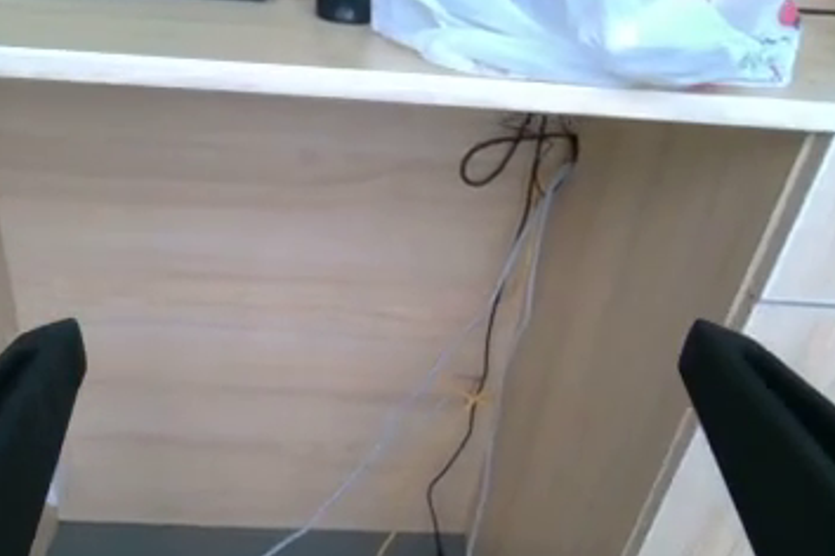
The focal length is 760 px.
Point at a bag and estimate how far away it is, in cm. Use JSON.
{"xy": [569, 5], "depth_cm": 40.4}
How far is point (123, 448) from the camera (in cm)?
122.4
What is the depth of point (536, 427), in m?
0.993
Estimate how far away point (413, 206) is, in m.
0.973
